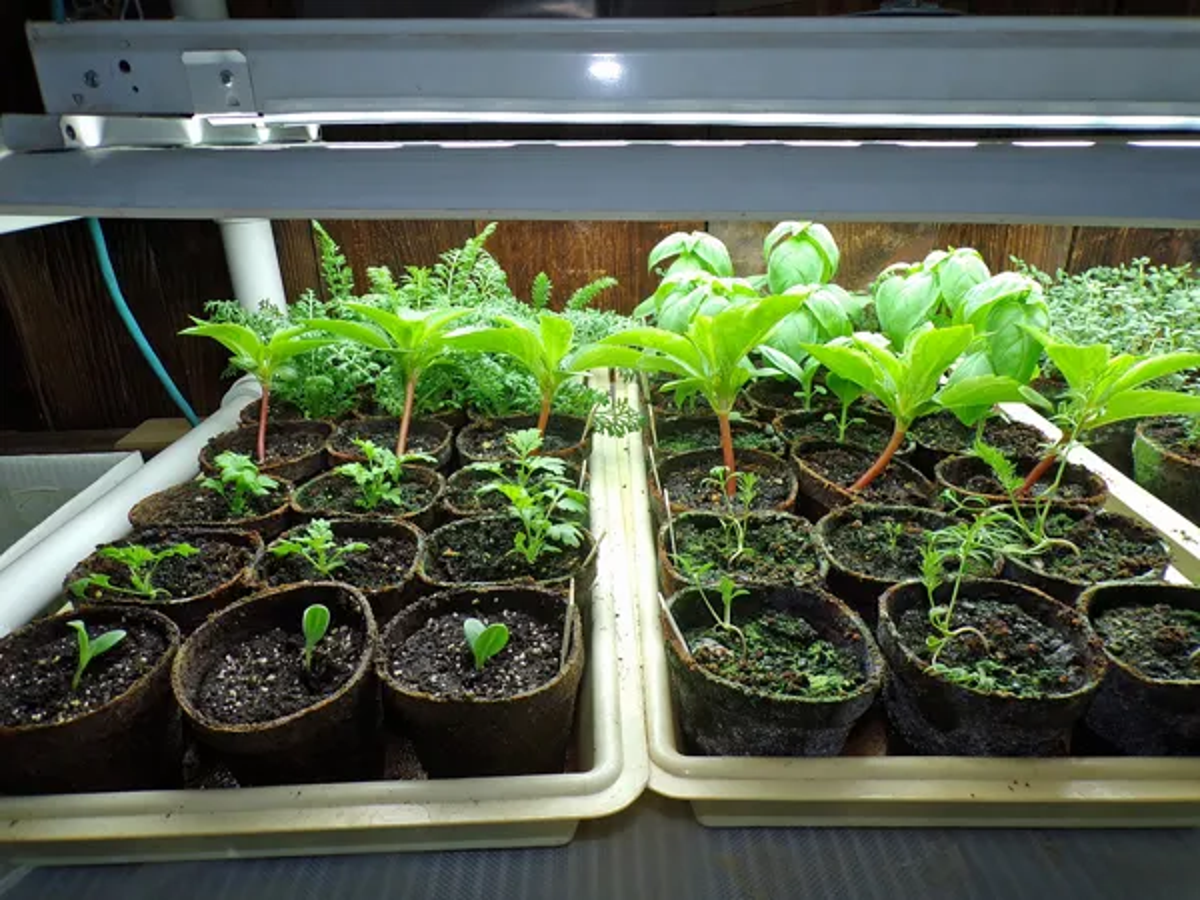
(1) Are the camera and the leafy green plant located at (699, 357) separated by more than 30 inches?
Options: Yes | No
Solution: No
(2) Distance of the red plant stem located at (729, 453) relative to the leafy green plant located at (699, 357)?
Options: 1.0 inches | 4.4 inches | 2.2 inches | 9.2 inches
Solution: 2.2 inches
(3) What distance separates the red plant stem located at (729, 453) from the camera?
Options: 18.0 inches | 35.1 inches
Solution: 18.0 inches
(4) Report the depth value at the white plastic pipe located at (253, 263).
Options: 23.3 inches | 14.7 inches
Solution: 23.3 inches
(5) How far into the scene is point (919, 595), counting from the camera?
Options: 4.0 inches | 9.5 inches | 14.8 inches | 6.2 inches
Solution: 14.8 inches
